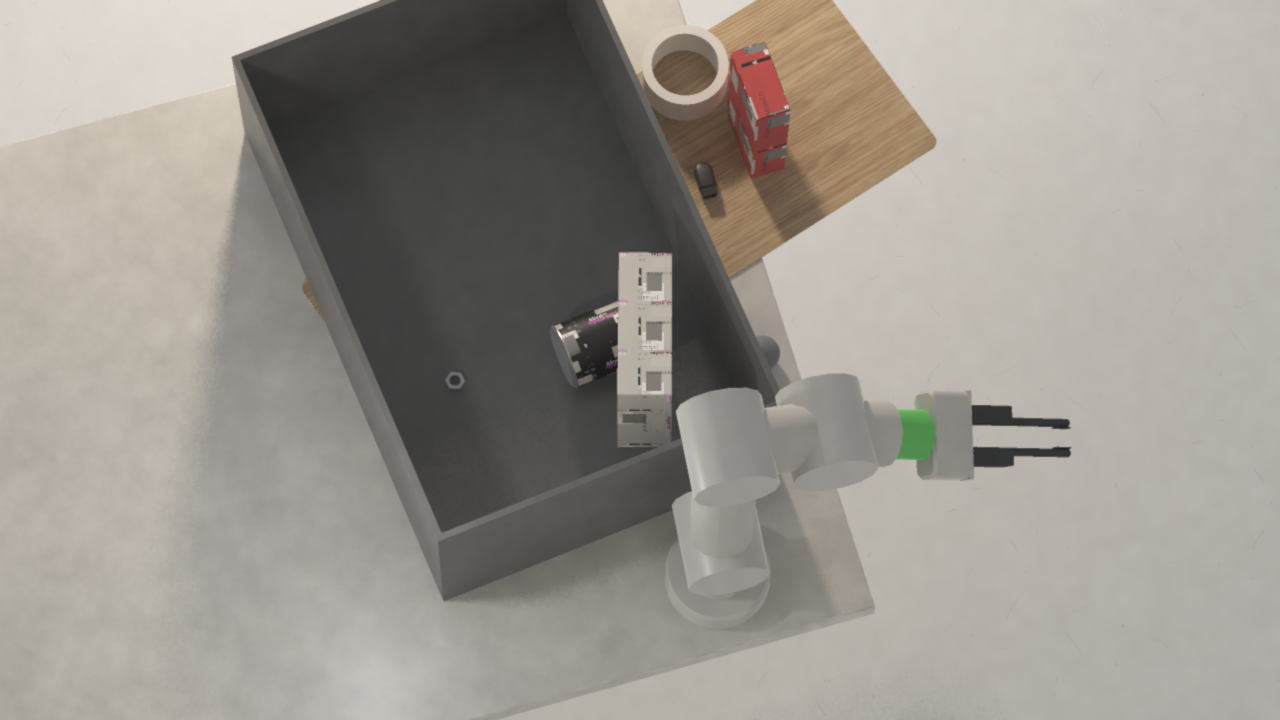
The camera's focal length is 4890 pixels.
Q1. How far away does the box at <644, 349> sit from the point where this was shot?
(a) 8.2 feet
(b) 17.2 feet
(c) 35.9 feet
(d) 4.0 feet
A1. b

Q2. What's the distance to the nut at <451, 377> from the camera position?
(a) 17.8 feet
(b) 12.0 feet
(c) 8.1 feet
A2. a

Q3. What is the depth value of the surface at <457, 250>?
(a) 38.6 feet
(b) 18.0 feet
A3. b

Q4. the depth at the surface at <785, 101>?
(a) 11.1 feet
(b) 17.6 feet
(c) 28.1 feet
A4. b

